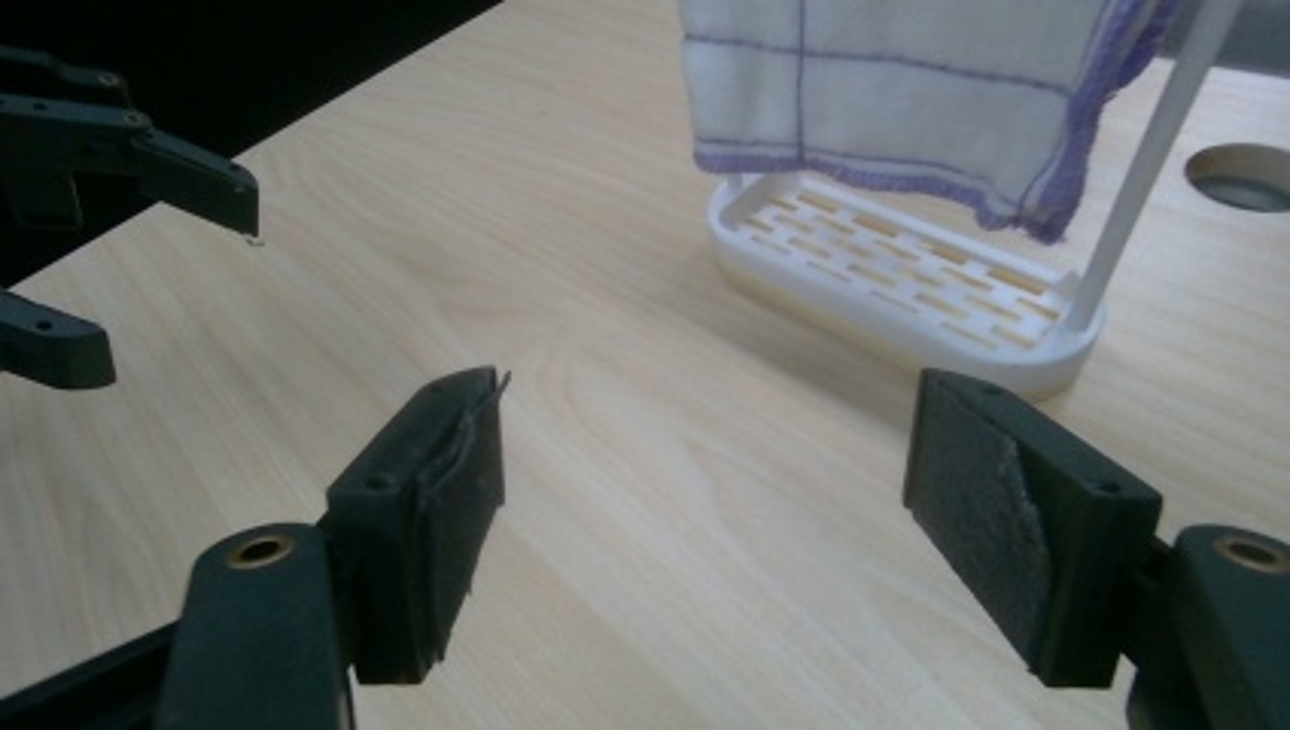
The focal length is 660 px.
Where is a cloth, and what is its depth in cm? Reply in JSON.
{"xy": [938, 98], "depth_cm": 18.6}
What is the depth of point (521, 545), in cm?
24.5
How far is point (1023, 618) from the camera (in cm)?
7.5
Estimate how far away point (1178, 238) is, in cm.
27.4
